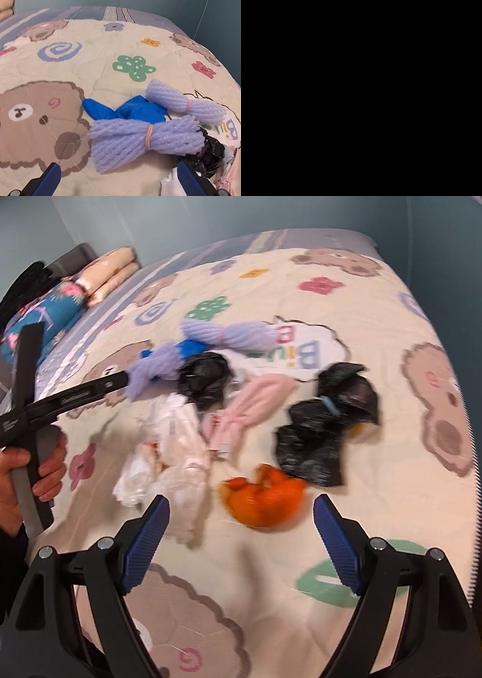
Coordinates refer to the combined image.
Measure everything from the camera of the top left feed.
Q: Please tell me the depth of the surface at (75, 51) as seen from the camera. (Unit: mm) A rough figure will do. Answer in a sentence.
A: The camera sees the surface at (75, 51) at a depth of 338 millimetres.
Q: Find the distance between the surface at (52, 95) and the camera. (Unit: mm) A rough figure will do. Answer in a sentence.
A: The distance between the lens and the surface at (52, 95) is 234 millimetres.
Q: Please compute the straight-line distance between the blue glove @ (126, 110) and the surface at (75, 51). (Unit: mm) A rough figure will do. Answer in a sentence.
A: From the blue glove @ (126, 110) to the surface at (75, 51) it is 226 millimetres.
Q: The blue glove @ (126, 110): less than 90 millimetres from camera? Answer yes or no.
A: No.
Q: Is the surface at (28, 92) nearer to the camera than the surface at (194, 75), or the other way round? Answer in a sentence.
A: Of the surface at (194, 75) and the surface at (28, 92), nearest the camera position is the surface at (28, 92).
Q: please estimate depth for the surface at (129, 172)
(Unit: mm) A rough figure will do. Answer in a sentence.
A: The surface at (129, 172) is at a depth of 161 millimetres.
